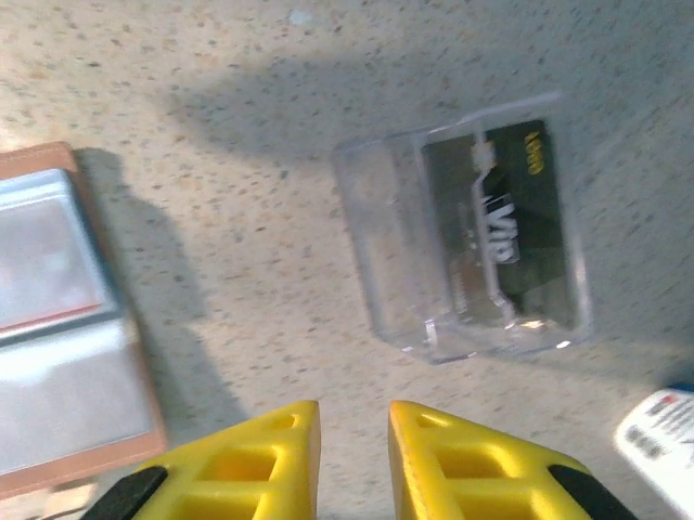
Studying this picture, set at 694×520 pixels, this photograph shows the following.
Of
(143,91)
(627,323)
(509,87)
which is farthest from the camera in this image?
(627,323)

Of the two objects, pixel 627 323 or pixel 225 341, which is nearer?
pixel 225 341

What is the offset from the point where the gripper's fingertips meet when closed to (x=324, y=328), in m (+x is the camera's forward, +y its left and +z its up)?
(0.136, 0.014, 0.000)

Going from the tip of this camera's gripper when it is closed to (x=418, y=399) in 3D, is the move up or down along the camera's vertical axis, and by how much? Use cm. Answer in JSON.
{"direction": "down", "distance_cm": 4.3}

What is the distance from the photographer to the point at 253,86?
20.0 centimetres

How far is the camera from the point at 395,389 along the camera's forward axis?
0.793ft

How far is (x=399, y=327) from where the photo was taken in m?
0.234

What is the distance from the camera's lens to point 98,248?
0.202m

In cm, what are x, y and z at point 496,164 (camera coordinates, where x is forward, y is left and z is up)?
(17.6, -6.1, 4.2)

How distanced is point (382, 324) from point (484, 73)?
140mm

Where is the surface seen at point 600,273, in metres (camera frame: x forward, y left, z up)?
(0.243, -0.145, -0.005)

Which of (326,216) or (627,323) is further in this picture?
(627,323)

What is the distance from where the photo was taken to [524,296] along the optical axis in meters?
0.184

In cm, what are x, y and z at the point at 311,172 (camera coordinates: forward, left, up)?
(21.2, 1.8, 4.6)

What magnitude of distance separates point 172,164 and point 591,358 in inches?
10.17

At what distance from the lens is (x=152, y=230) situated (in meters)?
0.208

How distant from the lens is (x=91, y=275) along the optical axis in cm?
19.4

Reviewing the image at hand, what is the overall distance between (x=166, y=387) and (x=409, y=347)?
13.3 centimetres

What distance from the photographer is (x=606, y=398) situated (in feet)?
0.857

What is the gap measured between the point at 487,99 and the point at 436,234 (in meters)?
0.073

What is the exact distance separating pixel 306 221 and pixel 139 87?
9.9 cm

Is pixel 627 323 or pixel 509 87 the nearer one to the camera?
pixel 509 87

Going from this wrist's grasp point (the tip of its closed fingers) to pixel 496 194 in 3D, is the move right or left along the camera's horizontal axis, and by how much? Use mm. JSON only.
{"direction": "right", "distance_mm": 61}

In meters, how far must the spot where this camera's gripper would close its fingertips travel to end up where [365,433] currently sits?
0.165

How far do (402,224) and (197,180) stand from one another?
10.5 cm

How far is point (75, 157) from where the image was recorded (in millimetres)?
197

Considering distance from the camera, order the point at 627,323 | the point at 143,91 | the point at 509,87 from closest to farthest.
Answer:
the point at 143,91
the point at 509,87
the point at 627,323
